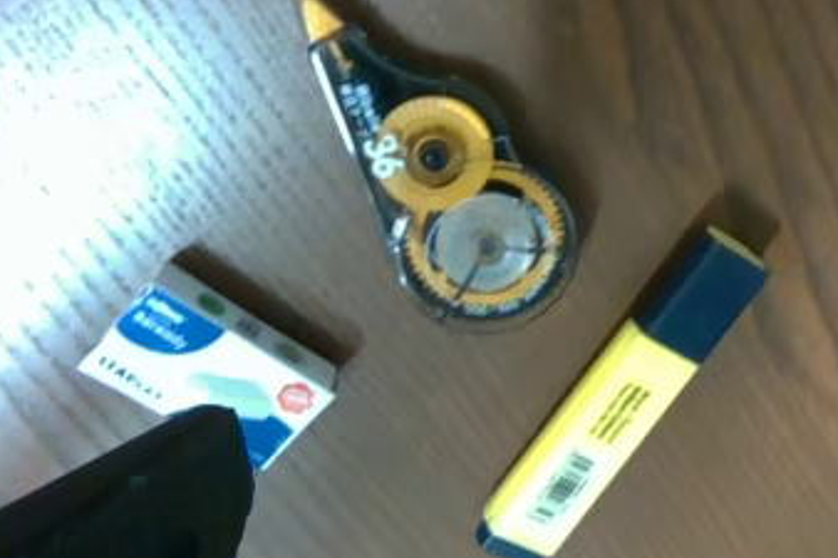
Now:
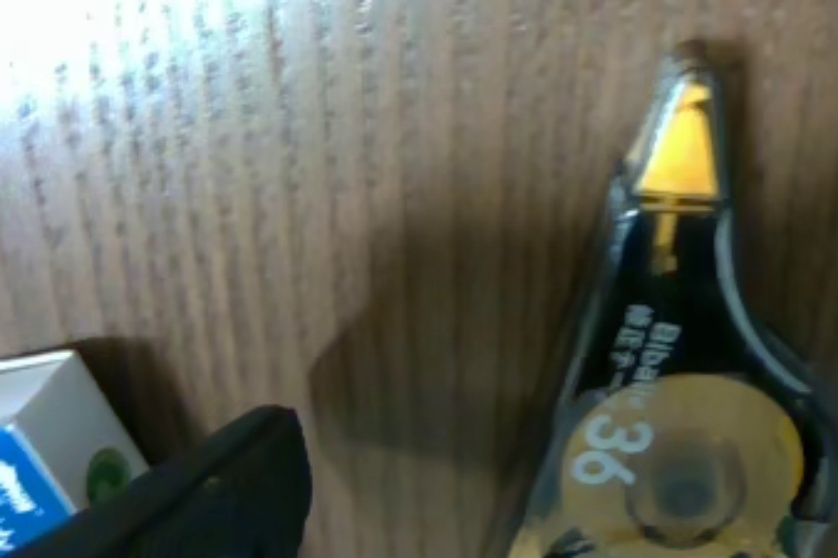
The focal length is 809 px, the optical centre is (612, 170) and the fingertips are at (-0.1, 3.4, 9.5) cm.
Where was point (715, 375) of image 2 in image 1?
[400, 97]
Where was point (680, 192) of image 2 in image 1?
[327, 32]
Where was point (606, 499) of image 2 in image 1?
[401, 180]
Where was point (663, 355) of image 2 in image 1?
[370, 100]
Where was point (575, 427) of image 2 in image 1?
[361, 152]
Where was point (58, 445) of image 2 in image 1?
[181, 290]
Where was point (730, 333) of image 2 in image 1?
[391, 76]
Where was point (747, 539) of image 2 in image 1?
[482, 166]
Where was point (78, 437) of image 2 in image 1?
[188, 288]
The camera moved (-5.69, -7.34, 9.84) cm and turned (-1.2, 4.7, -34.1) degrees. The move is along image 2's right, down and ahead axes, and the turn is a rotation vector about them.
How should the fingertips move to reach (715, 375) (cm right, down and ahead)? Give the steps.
In image 1: (400, 97)
Lens distortion: small
Corrected for the turn = (400, 97) rotated by (1.2, -4.7, 34.1) degrees = (416, -50)
Shift in y = -50 - 375 = -425 px
Pixels from centre = -50 - 170 = -220 px
Depth = (focal length * move down - pixels from centre * move ahead) / shift = (809 * (-7.34) - (-220) * 9.84) / (-425) = (-5938.06 - (-2164.8)) / (-425) = -3773.26 / (-425) = 8.9 cm
Right of the camera = (x - centre x) * depth / focal length = (715 - 612) * 8.9 / 809 = 1.1 cm
Down from the camera = (y - centre y) * depth / focal length = (375 - 170) * 8.9 / 809 = 2.3 cm
From the fingertips = (right, down, depth) - fingertips = (1.1, 2.3, 8.9) - (-0.1, 3.4, 9.5) = (1.2, -1.1, -0.6) cm
If I closed now, would that point be between the fingertips? maybe
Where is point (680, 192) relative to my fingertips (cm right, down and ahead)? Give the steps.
In image 1: (327, 32)
Lens distortion: small
Corrected for the turn = (327, 32) rotated by (1.2, -4.7, 34.1) degrees = (390, -149)
Shift in y = -149 - 192 = -341 px
Pixels from centre = -149 - 170 = -319 px
Depth = (focal length * move down - pixels from centre * move ahead) / shift = (809 * (-7.34) - (-319) * 9.84) / (-341) = (-5938.06 - (-3138.96)) / (-341) = -2799.1 / (-341) = 8.2 cm
Right of the camera = (x - centre x) * depth / focal length = (680 - 612) * 8.2 / 809 = 0.7 cm
Down from the camera = (y - centre y) * depth / focal length = (192 - 170) * 8.2 / 809 = 0.2 cm
From the fingertips = (right, down, depth) - fingertips = (0.7, 0.2, 8.2) - (-0.1, 3.4, 9.5) = (0.8, -3.2, -1.3) cm
If I closed now, would that point be between the fingertips? no
